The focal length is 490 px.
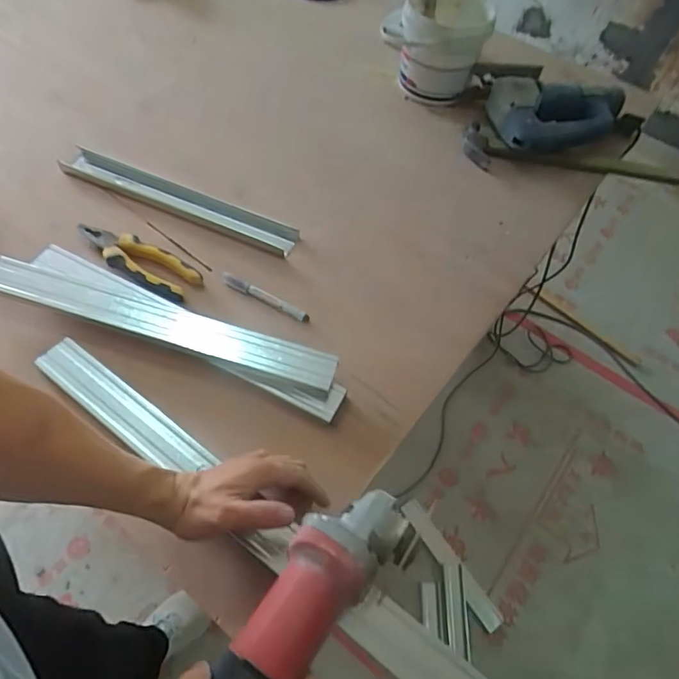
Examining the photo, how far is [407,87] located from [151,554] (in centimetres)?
116.1

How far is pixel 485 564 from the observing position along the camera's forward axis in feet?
3.961

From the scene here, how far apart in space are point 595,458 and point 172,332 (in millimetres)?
1265

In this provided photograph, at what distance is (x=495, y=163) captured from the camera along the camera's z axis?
0.852 m

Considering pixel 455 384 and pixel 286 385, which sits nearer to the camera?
pixel 286 385

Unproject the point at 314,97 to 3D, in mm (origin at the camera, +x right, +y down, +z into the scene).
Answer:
(-51, -490, 993)

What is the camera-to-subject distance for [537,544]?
1247 millimetres

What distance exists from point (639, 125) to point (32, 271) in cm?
106.0

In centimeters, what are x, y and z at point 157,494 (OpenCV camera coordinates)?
(-15.4, 13.1, 41.7)

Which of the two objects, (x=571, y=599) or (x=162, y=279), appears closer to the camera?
(x=162, y=279)

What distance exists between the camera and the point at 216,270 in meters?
0.671

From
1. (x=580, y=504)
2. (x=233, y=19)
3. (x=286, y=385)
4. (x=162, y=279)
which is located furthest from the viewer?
(x=580, y=504)

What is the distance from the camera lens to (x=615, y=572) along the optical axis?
48.13 inches

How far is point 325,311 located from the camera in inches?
25.51

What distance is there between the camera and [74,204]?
716mm

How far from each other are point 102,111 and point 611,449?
148.5 cm

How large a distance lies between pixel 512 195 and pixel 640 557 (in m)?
1.003

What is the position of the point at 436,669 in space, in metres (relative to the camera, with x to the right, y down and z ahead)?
(0.086, 0.294, 0.438)

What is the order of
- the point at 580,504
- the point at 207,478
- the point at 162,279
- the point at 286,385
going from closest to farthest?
the point at 207,478 → the point at 286,385 → the point at 162,279 → the point at 580,504

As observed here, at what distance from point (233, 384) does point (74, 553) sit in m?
0.858

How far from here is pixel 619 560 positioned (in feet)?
4.051

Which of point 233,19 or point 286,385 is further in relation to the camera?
point 233,19

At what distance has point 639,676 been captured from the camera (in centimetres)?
109.0
